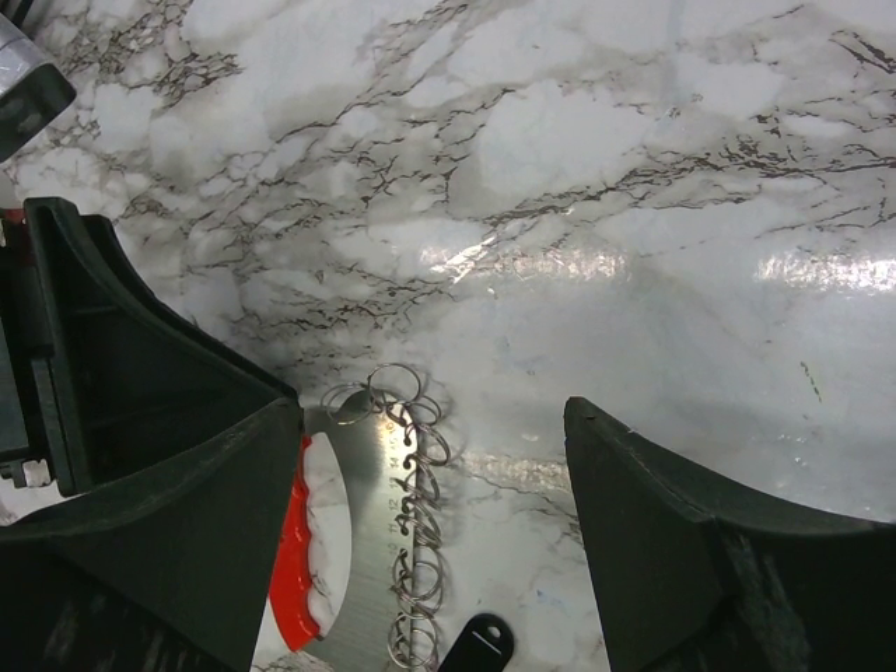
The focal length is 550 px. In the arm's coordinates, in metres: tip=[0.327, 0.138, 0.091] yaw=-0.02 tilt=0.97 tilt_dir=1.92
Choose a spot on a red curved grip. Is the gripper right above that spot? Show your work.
Red curved grip: at (290, 581)
Going straight down, the gripper lands at: (526, 388)
Error right in the picture ≈ -0.124 m
Error up in the picture ≈ -0.101 m
Picture right, in the arm's axes = (cos(yaw), sin(yaw)) = (cos(-0.02), sin(-0.02)) = (1.000, -0.020)
Picture up, in the arm's axes = (-sin(yaw), cos(yaw)) = (0.020, 1.000)
Move = error right * picture right + error up * picture up = -0.124 * (1.000, -0.020) + (-0.101) * (0.020, 1.000) = (-0.126, -0.099) m
Goal = tip + move = (0.327, 0.138) + (-0.126, -0.099) = (0.201, 0.039) m
Length of the move = sqrt((-0.126)^2 + (-0.099)^2) = 0.160 m
Lined up (within 0.02 m)? 0.160 >= 0.02, so no
